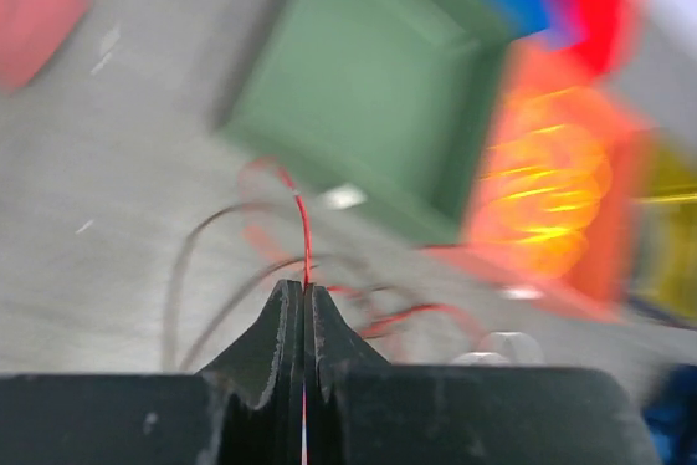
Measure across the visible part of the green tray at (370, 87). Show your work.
True span ≈ 18.4 cm
Edge pixels: (277, 22), (487, 125)
Apparent span = √((487 − 277)² + (125 − 22)²) = 234 px
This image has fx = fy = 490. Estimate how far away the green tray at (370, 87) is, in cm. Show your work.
Distance = focal length × true span / apparent span = 490 × 18.4 / 234 = 38.5 cm
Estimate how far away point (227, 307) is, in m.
0.336
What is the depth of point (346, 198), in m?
0.336
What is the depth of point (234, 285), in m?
0.339
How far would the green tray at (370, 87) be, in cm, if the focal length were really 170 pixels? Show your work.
Distance = focal length × true span / apparent span = 170 × 18.4 / 234 = 13.4 cm
